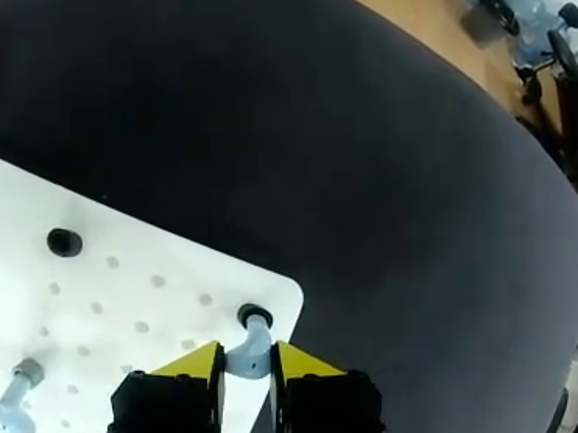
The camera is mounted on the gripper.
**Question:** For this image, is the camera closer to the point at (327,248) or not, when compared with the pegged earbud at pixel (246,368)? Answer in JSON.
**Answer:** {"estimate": false}

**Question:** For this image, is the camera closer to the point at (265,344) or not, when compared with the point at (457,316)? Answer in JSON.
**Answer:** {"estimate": true}

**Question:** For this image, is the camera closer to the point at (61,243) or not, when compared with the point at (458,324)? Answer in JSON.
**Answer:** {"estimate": true}

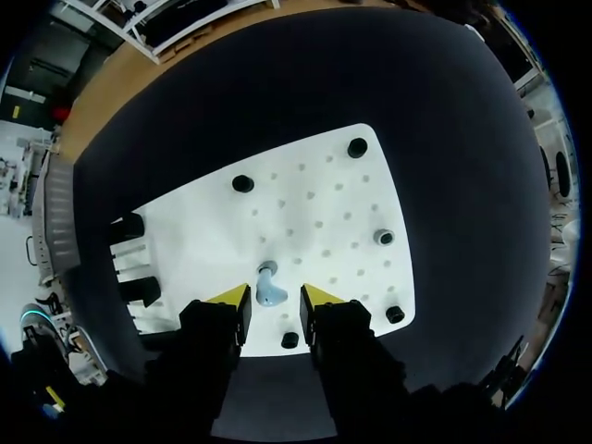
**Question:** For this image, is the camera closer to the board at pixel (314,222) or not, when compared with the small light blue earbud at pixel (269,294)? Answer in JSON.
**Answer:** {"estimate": false}

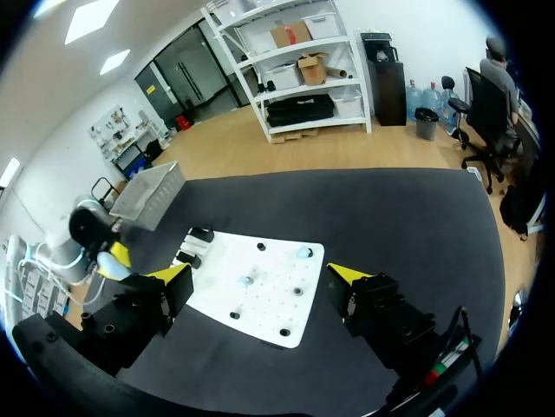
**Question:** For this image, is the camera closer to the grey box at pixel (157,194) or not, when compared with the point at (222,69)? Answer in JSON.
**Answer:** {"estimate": true}

